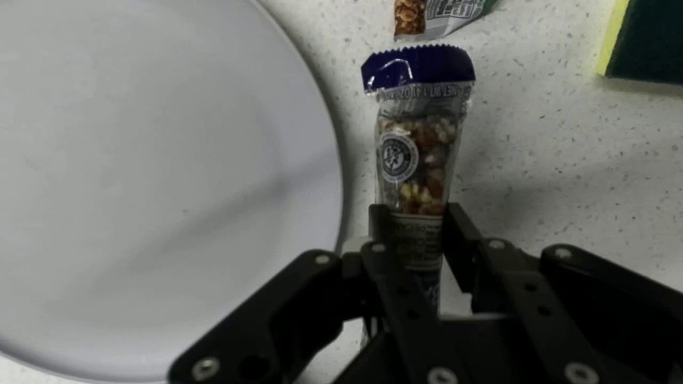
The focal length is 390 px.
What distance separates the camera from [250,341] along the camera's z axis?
88 mm

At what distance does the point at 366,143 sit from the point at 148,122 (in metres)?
0.121

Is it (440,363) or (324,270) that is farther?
(324,270)

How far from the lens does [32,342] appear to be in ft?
0.821

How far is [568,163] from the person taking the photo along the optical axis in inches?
9.11

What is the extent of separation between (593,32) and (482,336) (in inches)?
7.70

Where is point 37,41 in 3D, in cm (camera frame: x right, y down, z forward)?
(-15.8, -7.8, 20.2)

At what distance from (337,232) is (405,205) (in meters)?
0.081

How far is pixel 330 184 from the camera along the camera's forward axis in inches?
8.79

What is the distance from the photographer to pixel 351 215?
239mm

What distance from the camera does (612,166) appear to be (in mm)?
232

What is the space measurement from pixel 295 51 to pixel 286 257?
118 millimetres

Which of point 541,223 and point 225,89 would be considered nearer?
point 225,89

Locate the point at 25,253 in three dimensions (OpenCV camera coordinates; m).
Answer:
(-0.193, 0.037, 0.237)

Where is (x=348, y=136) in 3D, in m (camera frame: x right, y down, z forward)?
(0.003, -0.032, 0.223)

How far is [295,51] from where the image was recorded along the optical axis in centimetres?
20.1

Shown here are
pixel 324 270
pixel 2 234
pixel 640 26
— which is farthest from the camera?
pixel 2 234

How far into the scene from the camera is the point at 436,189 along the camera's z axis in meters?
0.152

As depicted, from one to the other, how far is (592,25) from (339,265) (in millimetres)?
194

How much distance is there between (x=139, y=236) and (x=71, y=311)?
7.1 centimetres

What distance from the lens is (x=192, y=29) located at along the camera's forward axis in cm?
20.0

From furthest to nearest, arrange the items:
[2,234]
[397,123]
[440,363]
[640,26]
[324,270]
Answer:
[2,234]
[640,26]
[397,123]
[324,270]
[440,363]
